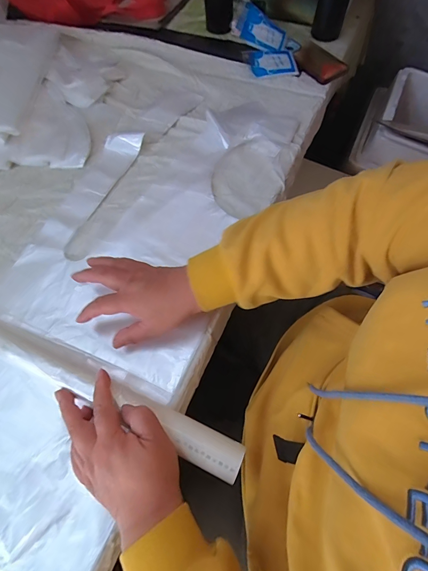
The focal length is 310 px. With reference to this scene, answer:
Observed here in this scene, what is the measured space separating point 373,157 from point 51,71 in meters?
0.747

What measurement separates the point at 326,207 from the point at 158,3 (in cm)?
70.4

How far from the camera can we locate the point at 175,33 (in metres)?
0.676

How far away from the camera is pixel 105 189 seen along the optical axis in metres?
0.524

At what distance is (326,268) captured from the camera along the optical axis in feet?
1.074

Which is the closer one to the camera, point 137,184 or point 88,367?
point 88,367

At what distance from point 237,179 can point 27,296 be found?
0.366 m

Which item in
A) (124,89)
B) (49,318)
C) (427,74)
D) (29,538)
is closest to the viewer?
(29,538)

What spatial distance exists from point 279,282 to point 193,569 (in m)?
0.261

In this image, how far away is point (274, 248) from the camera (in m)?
0.327

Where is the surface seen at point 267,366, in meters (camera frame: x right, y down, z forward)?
(0.076, 0.114, 0.445)

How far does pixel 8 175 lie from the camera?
0.543 m

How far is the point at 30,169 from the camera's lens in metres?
0.548

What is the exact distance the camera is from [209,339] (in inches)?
16.44

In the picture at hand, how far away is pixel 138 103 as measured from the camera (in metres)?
0.607

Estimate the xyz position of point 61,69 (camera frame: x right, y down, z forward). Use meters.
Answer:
(-0.299, -0.426, 0.615)

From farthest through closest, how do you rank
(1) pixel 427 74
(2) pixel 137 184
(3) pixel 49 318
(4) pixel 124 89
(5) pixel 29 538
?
(1) pixel 427 74, (4) pixel 124 89, (2) pixel 137 184, (3) pixel 49 318, (5) pixel 29 538

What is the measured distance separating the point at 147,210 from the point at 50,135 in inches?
9.57

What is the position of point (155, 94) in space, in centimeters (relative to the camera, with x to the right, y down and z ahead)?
(-11.4, -37.6, 61.2)

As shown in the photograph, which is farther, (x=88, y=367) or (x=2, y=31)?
(x=2, y=31)

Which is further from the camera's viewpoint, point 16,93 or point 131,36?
point 131,36

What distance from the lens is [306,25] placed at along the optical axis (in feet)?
2.211

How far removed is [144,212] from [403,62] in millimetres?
838
